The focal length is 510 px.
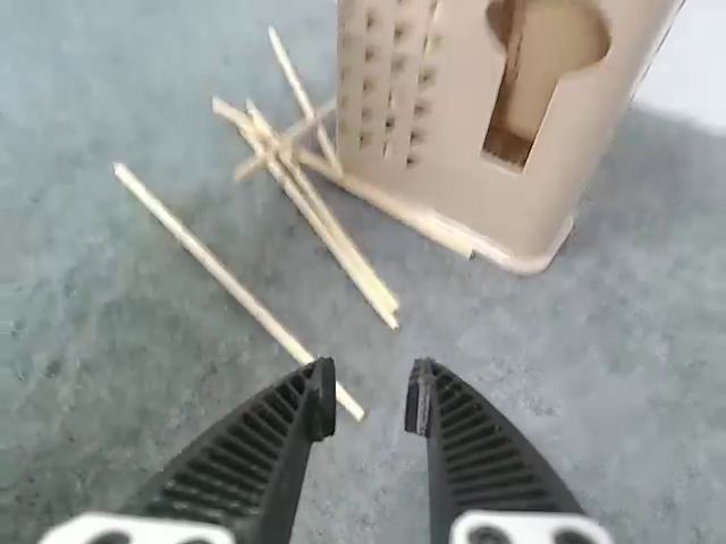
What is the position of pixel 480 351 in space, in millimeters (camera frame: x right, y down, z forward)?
(49, 37, 238)

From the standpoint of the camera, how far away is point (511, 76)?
216 mm

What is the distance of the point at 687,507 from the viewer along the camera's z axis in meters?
0.199

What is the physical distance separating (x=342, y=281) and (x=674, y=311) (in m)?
0.172

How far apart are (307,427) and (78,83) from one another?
0.349 m

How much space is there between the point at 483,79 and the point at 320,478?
17.5cm

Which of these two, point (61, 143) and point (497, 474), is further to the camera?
point (61, 143)

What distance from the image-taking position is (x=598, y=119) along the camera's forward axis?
20.4cm

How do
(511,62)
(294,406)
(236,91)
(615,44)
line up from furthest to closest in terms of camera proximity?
1. (236,91)
2. (511,62)
3. (615,44)
4. (294,406)

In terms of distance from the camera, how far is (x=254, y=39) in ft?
1.363

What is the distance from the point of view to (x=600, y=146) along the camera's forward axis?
0.709 feet

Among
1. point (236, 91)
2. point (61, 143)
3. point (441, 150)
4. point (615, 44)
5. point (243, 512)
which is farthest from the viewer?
point (236, 91)

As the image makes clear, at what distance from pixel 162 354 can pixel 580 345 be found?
19.2cm

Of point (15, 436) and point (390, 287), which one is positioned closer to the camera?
point (15, 436)

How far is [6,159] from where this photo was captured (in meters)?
0.297

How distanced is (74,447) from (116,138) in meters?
0.198

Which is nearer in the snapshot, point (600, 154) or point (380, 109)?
point (600, 154)

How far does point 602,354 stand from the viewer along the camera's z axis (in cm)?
24.4

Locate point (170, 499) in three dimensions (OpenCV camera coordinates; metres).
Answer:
(-0.032, 0.035, 0.080)

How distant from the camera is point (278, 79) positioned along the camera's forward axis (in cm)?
37.8

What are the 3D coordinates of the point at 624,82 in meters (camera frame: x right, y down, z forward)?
(0.092, -0.071, 0.190)

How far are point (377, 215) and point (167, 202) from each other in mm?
117

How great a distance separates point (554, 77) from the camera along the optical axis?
20.8 cm
